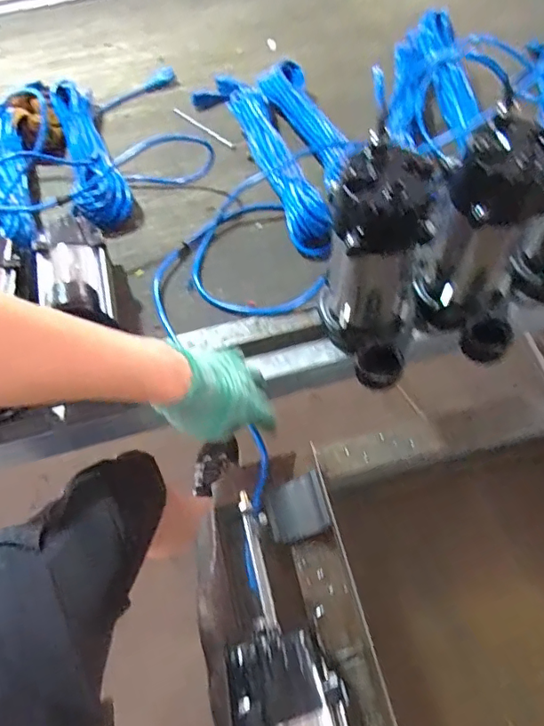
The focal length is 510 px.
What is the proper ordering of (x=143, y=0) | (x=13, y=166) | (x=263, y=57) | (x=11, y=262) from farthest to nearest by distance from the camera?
(x=143, y=0), (x=263, y=57), (x=13, y=166), (x=11, y=262)

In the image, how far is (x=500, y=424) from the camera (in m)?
0.598

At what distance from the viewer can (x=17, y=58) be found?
1103 millimetres

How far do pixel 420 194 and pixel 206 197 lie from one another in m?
0.438

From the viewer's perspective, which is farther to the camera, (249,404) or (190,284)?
(190,284)

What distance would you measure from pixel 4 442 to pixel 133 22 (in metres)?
0.971

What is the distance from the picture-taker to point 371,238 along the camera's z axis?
1.608 ft

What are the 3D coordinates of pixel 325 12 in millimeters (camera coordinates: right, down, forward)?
(118, -765, 1109)

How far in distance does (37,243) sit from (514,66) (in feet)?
2.637

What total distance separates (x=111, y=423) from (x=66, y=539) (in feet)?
0.466

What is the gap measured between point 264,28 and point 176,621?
1.306 metres

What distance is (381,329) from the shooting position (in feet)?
2.034

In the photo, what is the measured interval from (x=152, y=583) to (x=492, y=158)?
1092 mm

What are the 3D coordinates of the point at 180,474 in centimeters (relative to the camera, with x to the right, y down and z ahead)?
(-22.5, 27.3, 124.1)

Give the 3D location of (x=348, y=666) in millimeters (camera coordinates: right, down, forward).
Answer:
(72, 287, 479)

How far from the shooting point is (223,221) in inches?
30.99

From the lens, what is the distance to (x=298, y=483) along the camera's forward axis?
55.8 cm

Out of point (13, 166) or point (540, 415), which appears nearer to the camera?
point (540, 415)

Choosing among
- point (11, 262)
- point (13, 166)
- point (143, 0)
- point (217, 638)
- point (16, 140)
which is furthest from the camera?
point (143, 0)

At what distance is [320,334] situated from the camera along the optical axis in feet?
2.183

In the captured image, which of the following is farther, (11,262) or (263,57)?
(263,57)

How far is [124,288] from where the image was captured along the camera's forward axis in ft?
2.389

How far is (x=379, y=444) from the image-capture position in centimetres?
59.0
